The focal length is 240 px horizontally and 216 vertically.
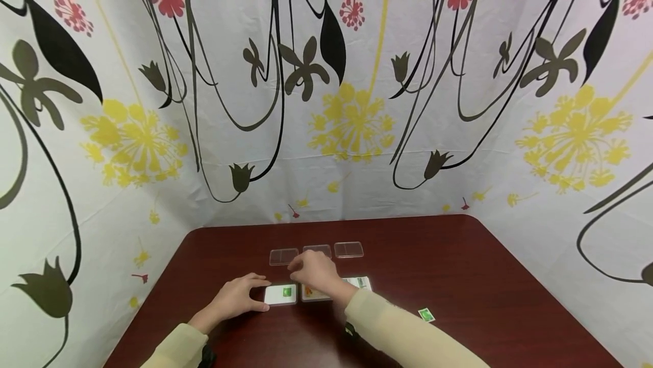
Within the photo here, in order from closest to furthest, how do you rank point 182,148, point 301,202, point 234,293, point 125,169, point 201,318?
1. point 201,318
2. point 234,293
3. point 125,169
4. point 182,148
5. point 301,202

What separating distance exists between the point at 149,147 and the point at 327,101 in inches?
17.80

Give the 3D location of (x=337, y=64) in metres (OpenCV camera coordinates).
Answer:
(0.039, -0.310, 0.574)

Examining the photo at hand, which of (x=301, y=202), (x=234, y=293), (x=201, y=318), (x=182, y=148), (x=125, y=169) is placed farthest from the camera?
(x=301, y=202)

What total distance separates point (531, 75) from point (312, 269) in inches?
28.83

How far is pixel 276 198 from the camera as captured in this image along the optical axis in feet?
2.58

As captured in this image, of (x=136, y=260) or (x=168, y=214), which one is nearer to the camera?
(x=136, y=260)

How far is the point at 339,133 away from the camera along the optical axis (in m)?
0.68

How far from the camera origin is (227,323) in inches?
21.87

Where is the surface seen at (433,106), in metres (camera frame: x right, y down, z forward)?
(0.298, -0.227, 0.648)

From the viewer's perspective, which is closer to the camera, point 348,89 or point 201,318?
point 201,318

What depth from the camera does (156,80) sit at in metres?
0.58

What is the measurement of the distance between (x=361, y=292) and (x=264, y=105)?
0.51 m

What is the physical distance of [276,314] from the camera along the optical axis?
1.848 feet

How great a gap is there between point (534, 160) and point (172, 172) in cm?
95.7

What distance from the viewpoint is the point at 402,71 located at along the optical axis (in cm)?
59.1

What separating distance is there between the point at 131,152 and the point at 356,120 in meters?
0.55

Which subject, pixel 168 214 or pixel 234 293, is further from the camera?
pixel 168 214

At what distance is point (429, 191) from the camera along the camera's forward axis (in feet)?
2.68

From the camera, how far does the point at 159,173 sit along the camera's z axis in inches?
25.02

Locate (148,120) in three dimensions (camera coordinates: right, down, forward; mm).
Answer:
(-406, -166, 574)

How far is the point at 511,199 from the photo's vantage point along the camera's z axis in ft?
2.33

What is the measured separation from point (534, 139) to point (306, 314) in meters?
0.74
